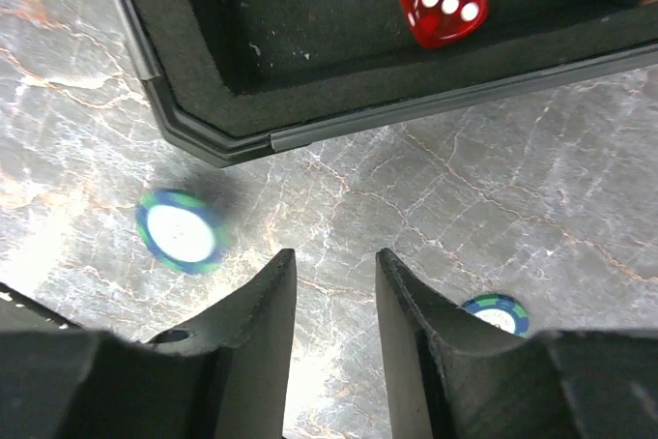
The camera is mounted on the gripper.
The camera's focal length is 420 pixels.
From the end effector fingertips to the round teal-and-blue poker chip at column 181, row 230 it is 8.6 centimeters.
